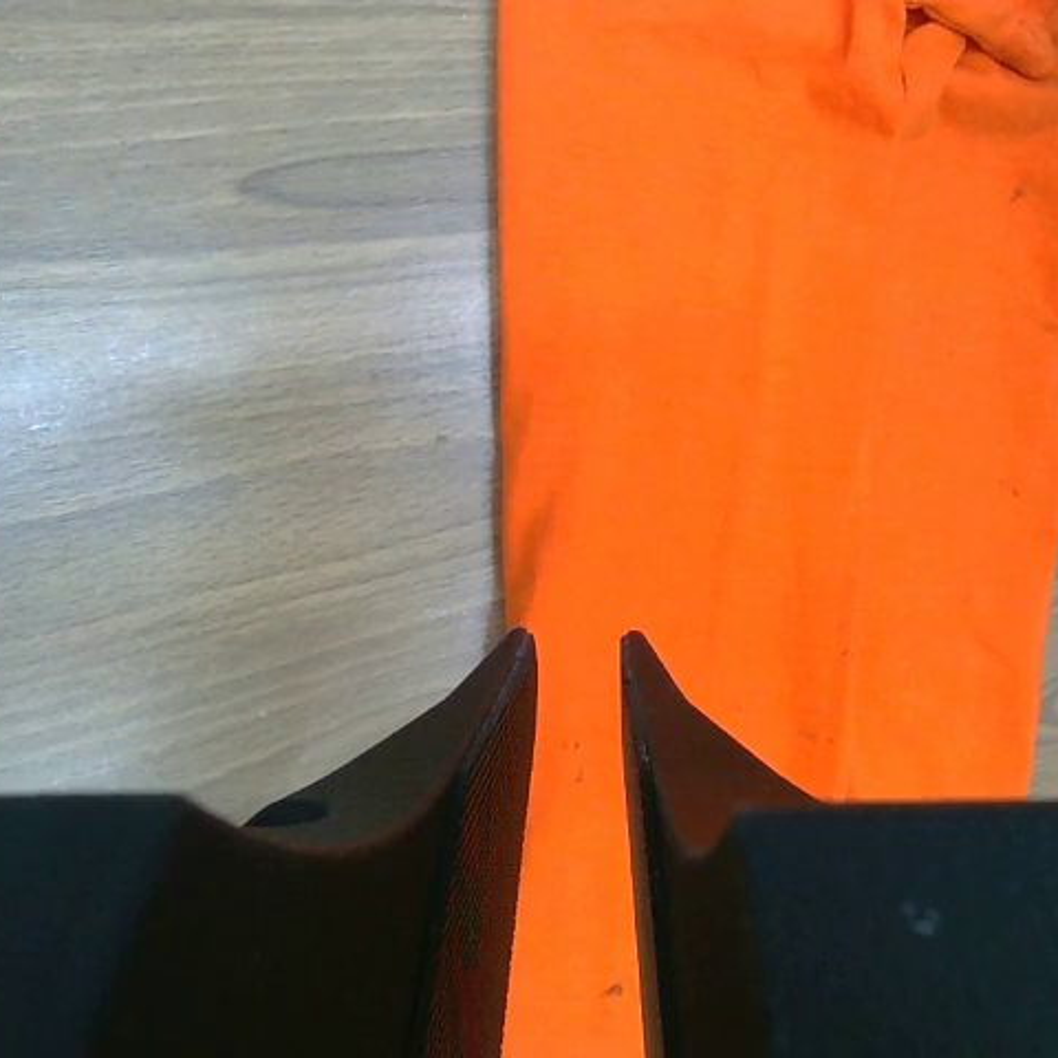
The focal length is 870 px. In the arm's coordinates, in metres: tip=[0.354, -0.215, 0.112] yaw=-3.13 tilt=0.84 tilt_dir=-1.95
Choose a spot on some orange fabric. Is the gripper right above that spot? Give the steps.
Orange fabric: at (796, 221)
Where the gripper would land: (452, 573)
Offset right in the picture ~ 0.105 m
Offset up in the picture ~ 0.101 m
Picture right, in the arm's axes = (cos(yaw), sin(yaw)) = (cos(-3.13), sin(-3.13)) = (-1.000, -0.012)
Picture up, in the arm's axes = (-sin(yaw), cos(yaw)) = (0.012, -1.000)
Move = offset right * picture right + offset up * picture up = 0.105 * (-1.000, -0.012) + 0.101 * (0.012, -1.000) = (-0.104, -0.102) m
Target = tip + move = (0.354, -0.215) + (-0.104, -0.102) = (0.250, -0.317) m
Length of the move = sqrt((-0.104)**2 + (-0.102)**2) = 0.146 m
Lined up (within 0.02 m)? 0.146 >= 0.02, so no
